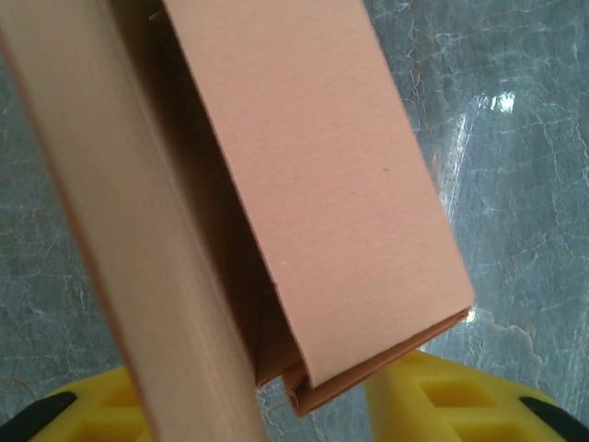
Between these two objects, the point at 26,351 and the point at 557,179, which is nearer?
the point at 26,351

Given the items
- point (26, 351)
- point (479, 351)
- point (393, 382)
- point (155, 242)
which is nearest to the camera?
point (155, 242)

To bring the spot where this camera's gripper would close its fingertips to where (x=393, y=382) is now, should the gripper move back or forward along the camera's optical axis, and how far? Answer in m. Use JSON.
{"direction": "back", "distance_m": 0.025}

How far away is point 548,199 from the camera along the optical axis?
187 millimetres

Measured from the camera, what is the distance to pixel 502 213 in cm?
18.4

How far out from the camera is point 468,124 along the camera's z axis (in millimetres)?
184

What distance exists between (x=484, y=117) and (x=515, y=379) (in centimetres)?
13.5

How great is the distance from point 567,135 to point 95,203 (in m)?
0.228

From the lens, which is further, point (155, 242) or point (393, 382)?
point (393, 382)

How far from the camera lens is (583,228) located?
18.9 centimetres

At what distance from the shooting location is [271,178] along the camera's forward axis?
0.193ft

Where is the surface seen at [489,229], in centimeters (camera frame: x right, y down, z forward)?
(10.2, 0.4, 18.3)

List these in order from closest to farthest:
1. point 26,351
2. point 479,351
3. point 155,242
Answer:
point 155,242
point 26,351
point 479,351

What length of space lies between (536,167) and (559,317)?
0.258 feet

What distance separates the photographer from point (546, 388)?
184 millimetres

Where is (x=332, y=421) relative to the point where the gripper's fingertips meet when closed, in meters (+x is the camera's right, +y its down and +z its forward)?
(0.019, 0.061, 0.079)

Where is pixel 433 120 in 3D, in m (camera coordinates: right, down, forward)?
(0.072, -0.051, 0.182)

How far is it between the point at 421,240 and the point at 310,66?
3.5 centimetres

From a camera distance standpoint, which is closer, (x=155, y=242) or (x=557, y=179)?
(x=155, y=242)

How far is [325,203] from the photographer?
0.060 metres

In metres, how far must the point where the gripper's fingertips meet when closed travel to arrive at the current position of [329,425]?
0.103

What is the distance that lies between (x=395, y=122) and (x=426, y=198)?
0.014 meters

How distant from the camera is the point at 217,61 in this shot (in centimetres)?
5.8

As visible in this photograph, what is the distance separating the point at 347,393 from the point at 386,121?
0.150 metres

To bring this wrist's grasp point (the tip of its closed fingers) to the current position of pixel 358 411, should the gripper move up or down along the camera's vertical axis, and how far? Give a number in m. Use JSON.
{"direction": "down", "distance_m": 0.057}

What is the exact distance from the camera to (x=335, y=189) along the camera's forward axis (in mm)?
60

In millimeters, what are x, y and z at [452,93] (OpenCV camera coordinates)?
(83, -65, 183)
